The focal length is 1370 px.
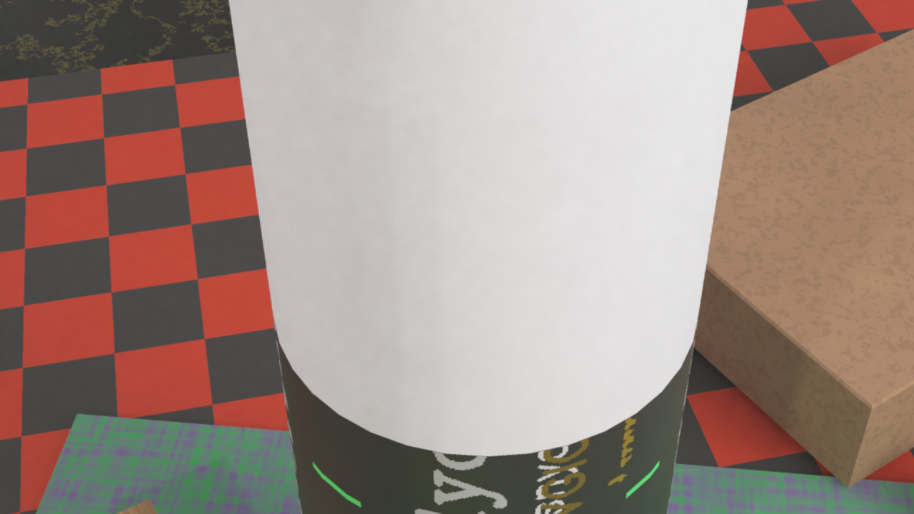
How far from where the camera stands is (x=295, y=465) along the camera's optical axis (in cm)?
30.7

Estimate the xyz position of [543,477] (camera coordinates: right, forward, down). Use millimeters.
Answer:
(16, 260, 42)

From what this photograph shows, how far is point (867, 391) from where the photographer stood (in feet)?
1.370

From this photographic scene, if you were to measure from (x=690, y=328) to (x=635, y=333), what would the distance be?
0.027 m

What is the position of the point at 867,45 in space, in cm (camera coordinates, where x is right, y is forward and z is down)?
(18.8, 62.8, -9.7)

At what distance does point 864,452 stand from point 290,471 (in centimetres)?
18.3

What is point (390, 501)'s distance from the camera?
0.270 metres

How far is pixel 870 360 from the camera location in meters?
0.427

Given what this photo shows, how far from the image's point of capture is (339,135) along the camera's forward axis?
0.212 m

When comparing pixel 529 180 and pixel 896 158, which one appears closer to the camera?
pixel 529 180

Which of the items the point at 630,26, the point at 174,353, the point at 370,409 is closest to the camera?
the point at 630,26

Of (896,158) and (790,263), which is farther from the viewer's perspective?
(896,158)

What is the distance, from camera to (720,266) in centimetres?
45.9

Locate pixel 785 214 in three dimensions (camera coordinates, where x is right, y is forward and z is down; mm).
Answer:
(114, 478, -15)

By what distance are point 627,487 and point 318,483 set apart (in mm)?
64

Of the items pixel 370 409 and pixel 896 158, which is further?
pixel 896 158

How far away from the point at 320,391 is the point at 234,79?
1.223 ft

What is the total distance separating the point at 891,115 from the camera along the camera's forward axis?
1.702 ft

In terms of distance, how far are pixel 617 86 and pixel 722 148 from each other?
44 millimetres

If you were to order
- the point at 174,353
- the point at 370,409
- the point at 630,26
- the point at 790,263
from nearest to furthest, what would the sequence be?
the point at 630,26
the point at 370,409
the point at 790,263
the point at 174,353

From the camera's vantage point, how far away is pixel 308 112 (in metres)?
0.213

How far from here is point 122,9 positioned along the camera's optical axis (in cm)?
186.7

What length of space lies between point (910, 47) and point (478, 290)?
1.256 ft
